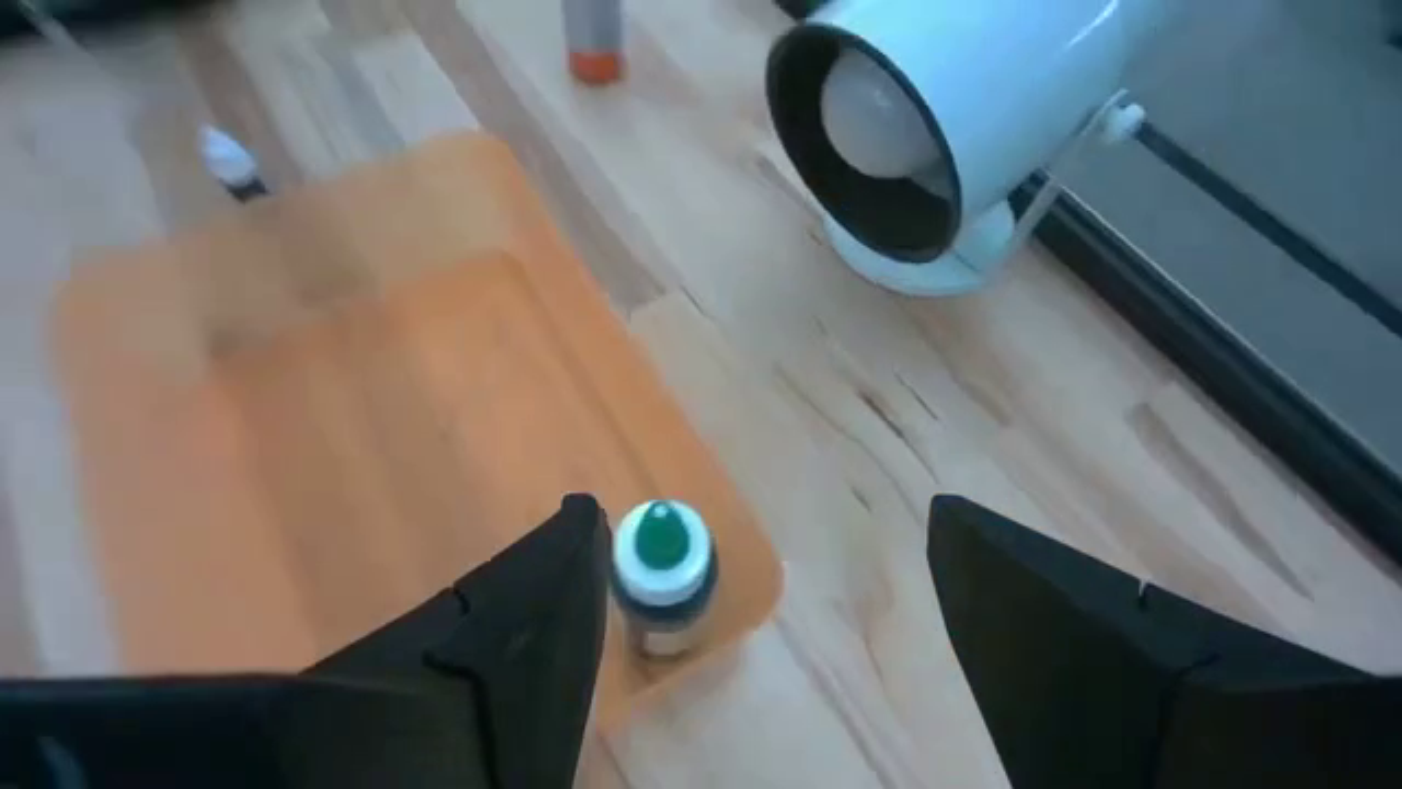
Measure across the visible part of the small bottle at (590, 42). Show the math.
Physical size: about 3.2 cm
Edge pixels: (567, 43), (622, 41)
Apparent size = sqrt((622 - 567)^2 + (43 - 41)^2) = 55 px
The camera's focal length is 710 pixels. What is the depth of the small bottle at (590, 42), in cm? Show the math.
Distance from the camera = focal length * physical size / apparent size = 710 * 3.2 / 55 = 41.3 cm
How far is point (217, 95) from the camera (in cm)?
41.4
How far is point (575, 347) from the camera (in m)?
0.336
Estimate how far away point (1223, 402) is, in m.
0.337
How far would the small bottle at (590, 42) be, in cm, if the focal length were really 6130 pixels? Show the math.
Distance from the camera = focal length * physical size / apparent size = 6130 * 3.2 / 55 = 356.7 cm
